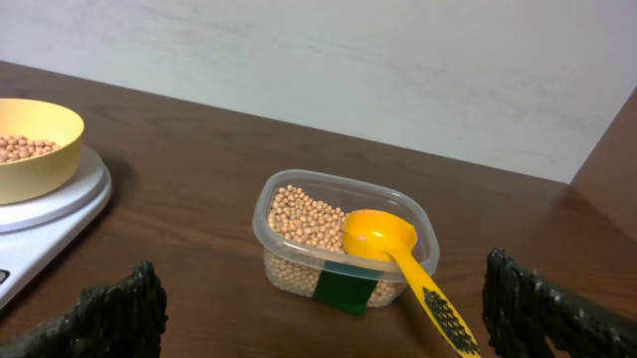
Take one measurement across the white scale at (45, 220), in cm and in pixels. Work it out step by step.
Physical size ≈ 4.9 cm
Edges: (20, 202), (64, 247)
Size in the image = sqrt((64 - 20)^2 + (247 - 202)^2) = 63 px
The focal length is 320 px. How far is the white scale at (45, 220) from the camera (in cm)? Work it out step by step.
Distance from the camera = focal length * physical size / size in the image = 320 * 4.9 / 63 = 24.9 cm
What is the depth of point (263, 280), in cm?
29.7
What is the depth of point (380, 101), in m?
0.590
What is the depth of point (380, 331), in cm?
27.8
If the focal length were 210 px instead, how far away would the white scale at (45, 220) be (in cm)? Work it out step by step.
Distance from the camera = focal length * physical size / size in the image = 210 * 4.9 / 63 = 16.3 cm
